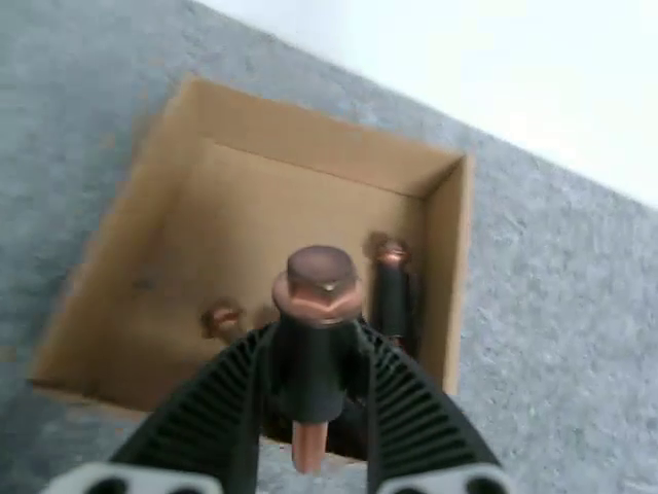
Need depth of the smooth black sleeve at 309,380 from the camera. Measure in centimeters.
10.9cm.
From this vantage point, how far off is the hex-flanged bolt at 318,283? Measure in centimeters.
9.6cm.
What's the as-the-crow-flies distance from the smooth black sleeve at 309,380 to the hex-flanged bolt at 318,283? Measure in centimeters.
2.7cm.
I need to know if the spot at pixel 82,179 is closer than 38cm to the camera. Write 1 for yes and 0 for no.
1
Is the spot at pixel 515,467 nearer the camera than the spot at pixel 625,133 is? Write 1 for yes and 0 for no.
1
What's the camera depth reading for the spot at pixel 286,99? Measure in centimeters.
30.1cm.
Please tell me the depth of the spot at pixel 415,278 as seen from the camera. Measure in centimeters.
24.7cm.
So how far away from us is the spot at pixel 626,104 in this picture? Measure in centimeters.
26.7cm.
